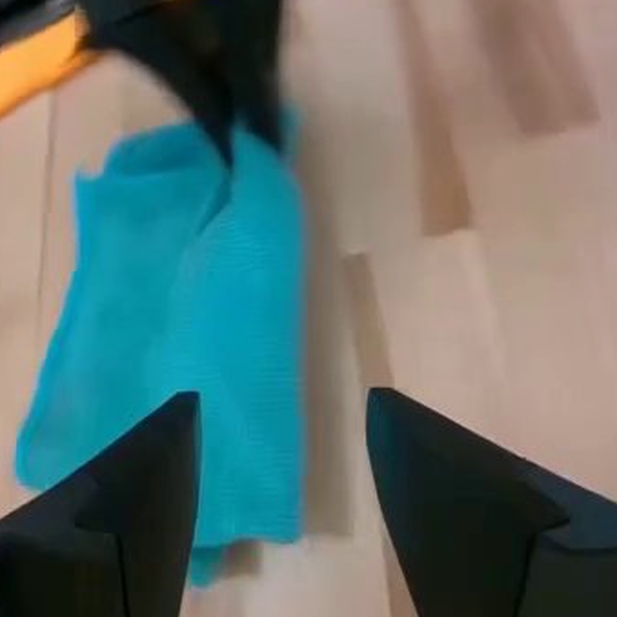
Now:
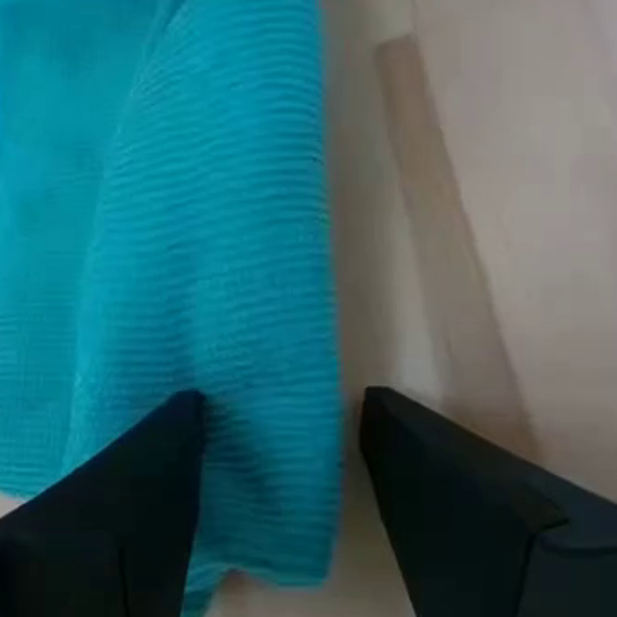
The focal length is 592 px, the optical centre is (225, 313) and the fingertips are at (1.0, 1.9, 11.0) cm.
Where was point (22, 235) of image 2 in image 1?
[102, 336]
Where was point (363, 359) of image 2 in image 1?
[325, 439]
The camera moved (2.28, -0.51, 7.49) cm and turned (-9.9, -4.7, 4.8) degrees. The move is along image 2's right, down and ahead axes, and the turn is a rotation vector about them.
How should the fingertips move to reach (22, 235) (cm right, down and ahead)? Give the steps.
Same point in image 1: (102, 336)
Lens distortion: small
Without the rotation = (102, 336) rotated by (9.9, 4.7, -4.8) degrees = (149, 242)
Parallax in x = 149 - 22 = 127 px
Pixels from centre = 149 - 225 = -76 px
Depth = (focal length * move right - pixels from centre * move ahead) / parallax = (592 * 2.28 - (-76) * 7.49) / 127 = (1349.76 - (-569.24)) / 127 = 1919 / 127 = 15.1 cm
Right of the camera = (x - centre x) * depth / focal length = (22 - 225) * 15.1 / 592 = -5.2 cm
Down from the camera = (y - centre y) * depth / focal length = (235 - 313) * 15.1 / 592 = -2.0 cm
Offset = (right, down, depth) - fingertips = (-5.2, -2.0, 15.1) - (1.0, 1.9, 11.0) = (-6.2, -3.9, 4.1) cm
Would closing now pinch that exact spot? no
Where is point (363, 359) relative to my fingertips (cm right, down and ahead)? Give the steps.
Same point in image 1: (325, 439)
Lens distortion: small
Without the rotation = (325, 439) rotated by (9.9, 4.7, -4.8) degrees = (379, 325)
Parallax in y = 325 - 359 = -34 px
Pixels from centre = 325 - 313 = 12 px
Depth = (focal length * move down - pixels from centre * move ahead) / parallax = (592 * (-0.51) - 12 * 7.49) / (-34) = (-301.92 - 89.88) / (-34) = -391.8 / (-34) = 11.5 cm
Right of the camera = (x - centre x) * depth / focal length = (363 - 225) * 11.5 / 592 = 2.7 cm
Down from the camera = (y - centre y) * depth / focal length = (359 - 313) * 11.5 / 592 = 0.9 cm
Offset = (right, down, depth) - fingertips = (2.7, 0.9, 11.5) - (1.0, 1.9, 11.0) = (1.7, -1.0, 0.5) cm
Would closing now pinch that exact spot? maybe
